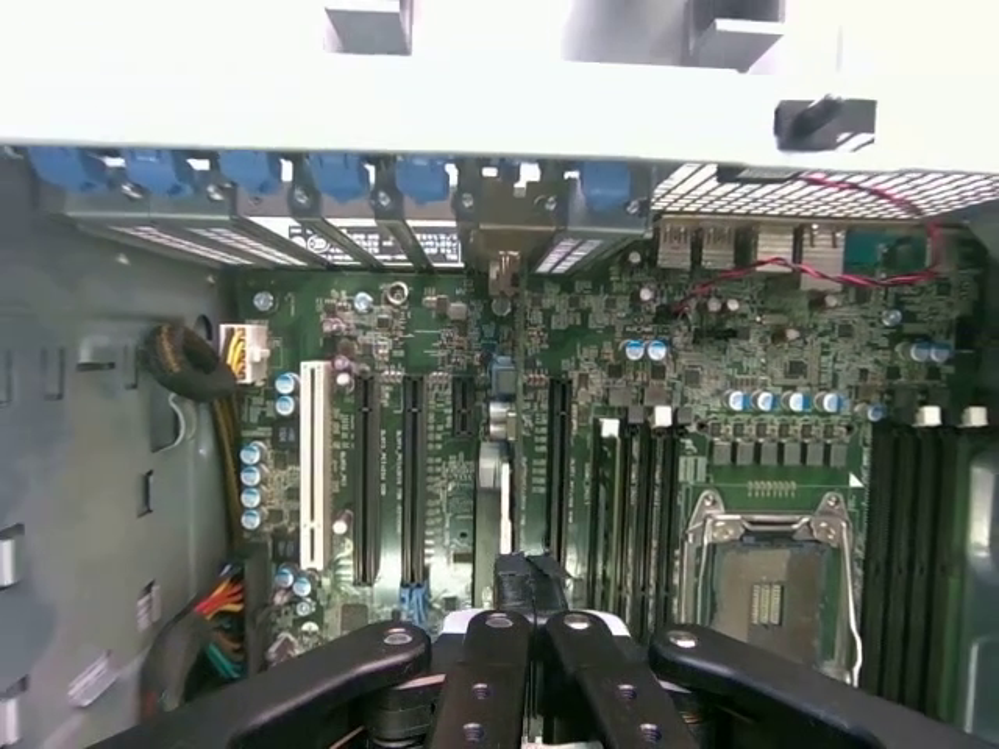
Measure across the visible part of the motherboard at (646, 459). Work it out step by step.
Real span ≈ 27.1 cm
Edge pixels: (242, 462), (869, 458)
Span in pixels = √((869 - 242)² + (462 - 458)²) = 627 px
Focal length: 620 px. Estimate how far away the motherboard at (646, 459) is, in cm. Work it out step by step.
Depth = focal length × real span / span in pixels = 620 × 27.1 / 627 = 26.8 cm
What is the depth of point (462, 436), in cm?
26.1
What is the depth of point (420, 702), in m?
0.094
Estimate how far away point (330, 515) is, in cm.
25.9
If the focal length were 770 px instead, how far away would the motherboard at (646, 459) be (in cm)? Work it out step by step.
Depth = focal length × real span / span in pixels = 770 × 27.1 / 627 = 33.3 cm
